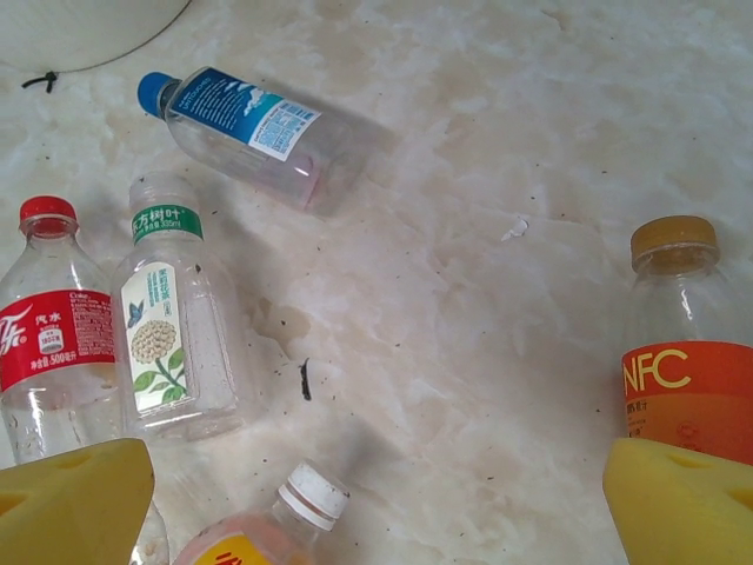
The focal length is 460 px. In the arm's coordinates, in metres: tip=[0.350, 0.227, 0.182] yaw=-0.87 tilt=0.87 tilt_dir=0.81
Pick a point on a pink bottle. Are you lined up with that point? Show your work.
Pink bottle: at (278, 536)
Spot straight below the gripper: (416, 477)
Error right in the image ≈ -0.060 m
Error up in the image ≈ -0.024 m
Image right, in the arm's axes = (cos(yaw), sin(yaw)) = (cos(-0.87), sin(-0.87)) = (0.645, -0.764)
Image up, in the arm's axes = (-sin(yaw), cos(yaw)) = (0.764, 0.645)
Move = error right × image right + error up × image up = -0.060 × (0.645, -0.764) + (-0.024) × (0.764, 0.645) = (-0.057, 0.030) m
Target = tip + move = (0.350, 0.227) + (-0.057, 0.030) = (0.293, 0.257) m
Length of the move = √((-0.057)² + 0.030²) = 0.064 m
Lined up (within 0.02 m)? 0.064 ≥ 0.02, so no
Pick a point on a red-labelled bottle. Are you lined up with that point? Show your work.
Red-labelled bottle: at (671, 311)
Spot straight below the gripper: (416, 477)
Error right in the image ≈ 0.143 m
Error up in the image ≈ 0.082 m
Image right, in the arm's axes = (cos(yaw), sin(yaw)) = (cos(-0.87), sin(-0.87)) = (0.645, -0.764)
Image up, in the arm's axes = (-sin(yaw), cos(yaw)) = (0.764, 0.645)
Move = error right × image right + error up × image up = 0.143 × (0.645, -0.764) + 0.082 × (0.764, 0.645) = (0.155, -0.056) m
Target = tip + move = (0.350, 0.227) + (0.155, -0.056) = (0.505, 0.171) m
Length of the move = √(0.155² + (-0.056)²) = 0.165 m
Lined up (within 0.02 m)? 0.165 ≥ 0.02, so no
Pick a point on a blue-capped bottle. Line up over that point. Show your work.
Blue-capped bottle: at (271, 141)
Spot straight below the gripper: (416, 477)
Error right in the image ≈ -0.076 m
Error up in the image ≈ 0.183 m
Image right, in the arm's axes = (cos(yaw), sin(yaw)) = (cos(-0.87), sin(-0.87)) = (0.645, -0.764)
Image up, in the arm's axes = (-sin(yaw), cos(yaw)) = (0.764, 0.645)
Move = error right × image right + error up × image up = -0.076 × (0.645, -0.764) + 0.183 × (0.764, 0.645) = (0.091, 0.176) m
Target = tip + move = (0.350, 0.227) + (0.091, 0.176) = (0.441, 0.403) m
Length of the move = √(0.091² + 0.176²) = 0.198 m
Already lined up (within 0.02 m)? 0.198 ≥ 0.02, so no
